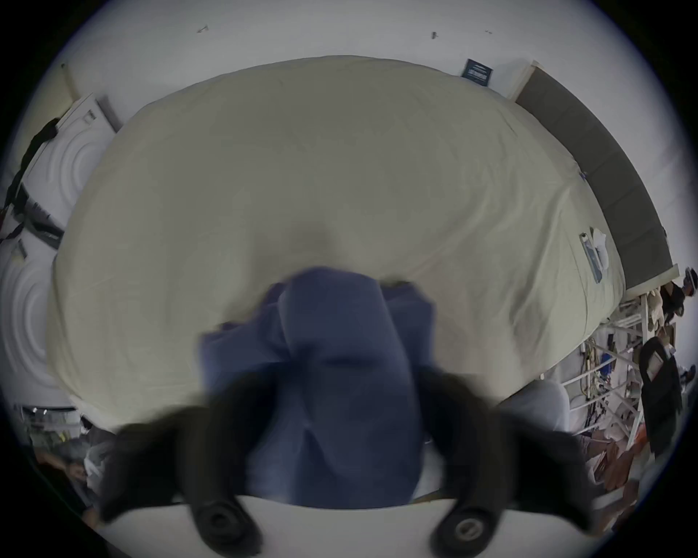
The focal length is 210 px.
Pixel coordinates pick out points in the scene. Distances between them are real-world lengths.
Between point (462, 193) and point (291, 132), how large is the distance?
28.2 centimetres

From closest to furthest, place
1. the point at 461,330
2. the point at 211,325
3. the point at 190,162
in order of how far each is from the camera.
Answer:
the point at 211,325
the point at 461,330
the point at 190,162

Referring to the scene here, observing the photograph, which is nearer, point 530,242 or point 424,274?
point 424,274

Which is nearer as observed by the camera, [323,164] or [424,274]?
[424,274]

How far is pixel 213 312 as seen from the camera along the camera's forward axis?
18.1 centimetres

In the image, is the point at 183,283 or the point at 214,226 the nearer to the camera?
the point at 183,283

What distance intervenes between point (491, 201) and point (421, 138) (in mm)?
161

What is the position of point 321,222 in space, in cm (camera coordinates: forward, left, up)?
(22.1, 3.1, 6.4)

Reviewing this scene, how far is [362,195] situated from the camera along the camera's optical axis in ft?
0.78

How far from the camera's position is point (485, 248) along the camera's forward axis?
23.7 centimetres

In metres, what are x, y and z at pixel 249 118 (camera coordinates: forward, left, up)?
(0.275, 0.184, 0.299)

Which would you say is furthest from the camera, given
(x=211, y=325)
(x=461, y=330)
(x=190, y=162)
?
(x=190, y=162)

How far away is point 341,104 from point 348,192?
0.24 m

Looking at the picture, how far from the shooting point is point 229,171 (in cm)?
23.3

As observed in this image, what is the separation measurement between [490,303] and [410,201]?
0.16 m

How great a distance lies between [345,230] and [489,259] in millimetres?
193

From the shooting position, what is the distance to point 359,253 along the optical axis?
215 millimetres

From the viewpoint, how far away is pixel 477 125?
35.0cm

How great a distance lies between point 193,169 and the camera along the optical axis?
0.23m

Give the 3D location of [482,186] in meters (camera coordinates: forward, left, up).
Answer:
(0.274, -0.221, 0.155)

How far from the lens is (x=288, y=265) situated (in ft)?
0.67

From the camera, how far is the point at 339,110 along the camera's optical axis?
295 millimetres

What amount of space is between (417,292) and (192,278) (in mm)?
248
